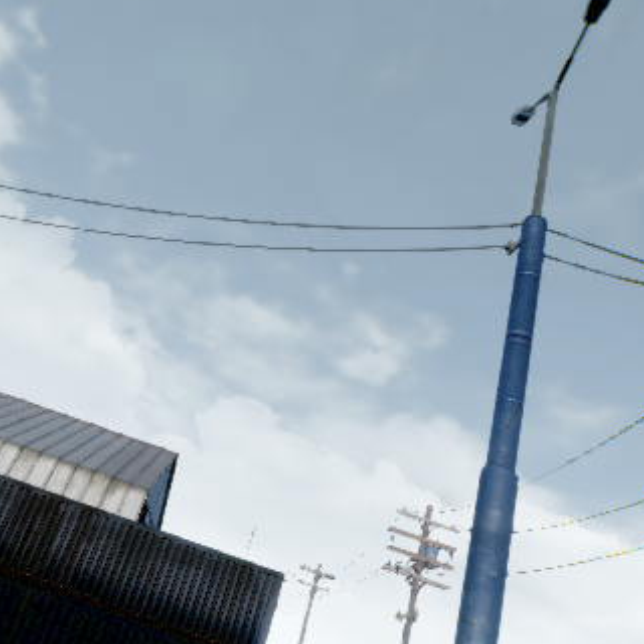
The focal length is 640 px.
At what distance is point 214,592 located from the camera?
71.1 feet

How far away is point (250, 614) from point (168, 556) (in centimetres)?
342

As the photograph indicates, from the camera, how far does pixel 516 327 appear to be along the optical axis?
20.1 feet

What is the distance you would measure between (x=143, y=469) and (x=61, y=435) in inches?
314

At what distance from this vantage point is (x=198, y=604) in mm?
21406

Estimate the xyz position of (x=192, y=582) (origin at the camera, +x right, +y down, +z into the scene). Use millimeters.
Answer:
(-4568, 8985, 21676)

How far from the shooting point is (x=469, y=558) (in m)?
5.17

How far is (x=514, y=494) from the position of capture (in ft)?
17.7

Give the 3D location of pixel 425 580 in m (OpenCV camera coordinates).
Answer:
(3.38, 8.90, 22.57)

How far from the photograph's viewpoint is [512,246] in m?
7.31

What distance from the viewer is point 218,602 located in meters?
21.6

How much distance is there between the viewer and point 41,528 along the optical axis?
21.4 metres

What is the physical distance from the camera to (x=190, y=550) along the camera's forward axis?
22084 mm

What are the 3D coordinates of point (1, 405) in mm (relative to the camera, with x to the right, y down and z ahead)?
(-28573, 7510, 53985)

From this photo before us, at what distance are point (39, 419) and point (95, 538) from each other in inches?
1456
